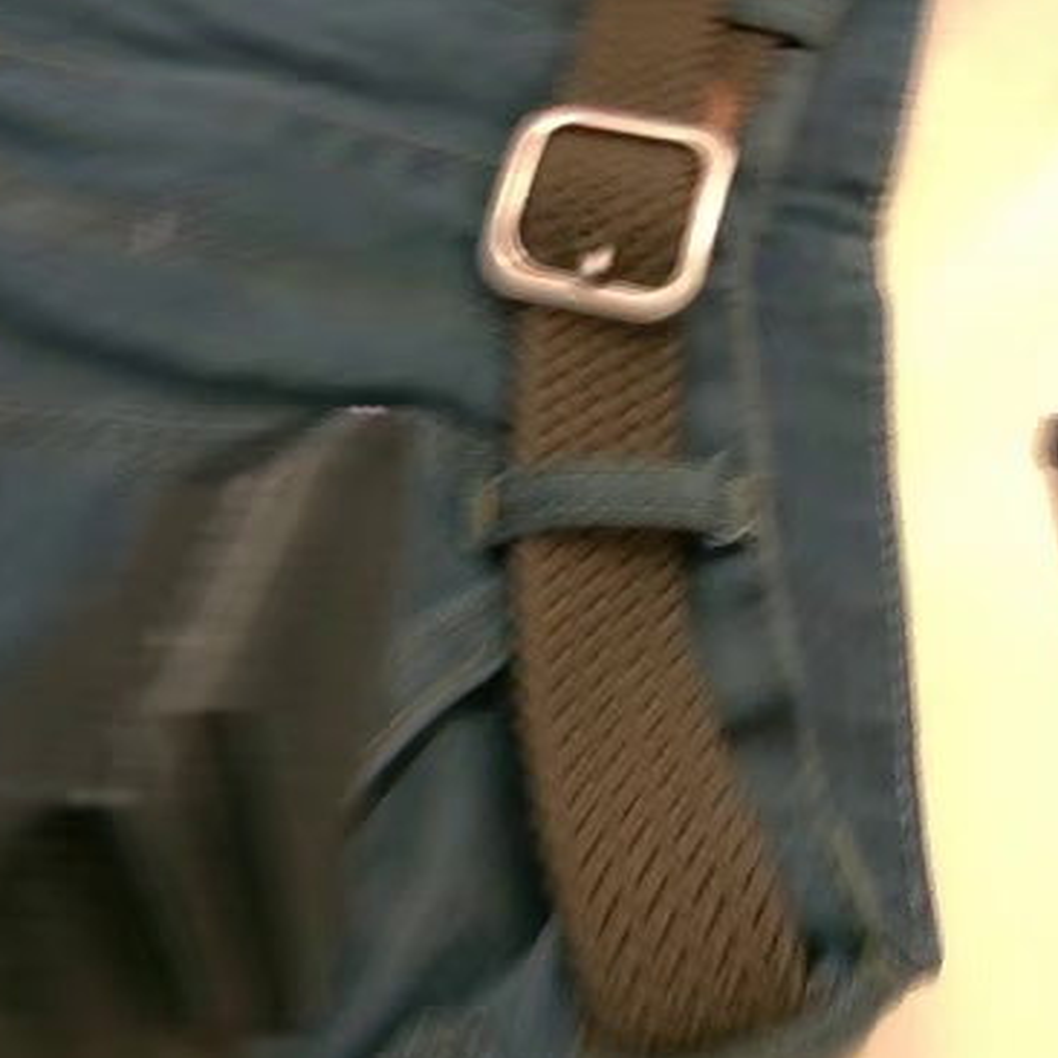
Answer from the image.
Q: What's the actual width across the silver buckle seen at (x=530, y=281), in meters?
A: I'd estimate 0.042 m.
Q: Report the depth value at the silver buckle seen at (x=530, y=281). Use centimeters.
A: Roughly 20.2 cm from the viewpoint.
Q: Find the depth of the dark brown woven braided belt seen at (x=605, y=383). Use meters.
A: Approximately 0.200 m.
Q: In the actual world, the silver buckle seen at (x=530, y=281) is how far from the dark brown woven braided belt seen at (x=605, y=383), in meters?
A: Close to 0.022 m.
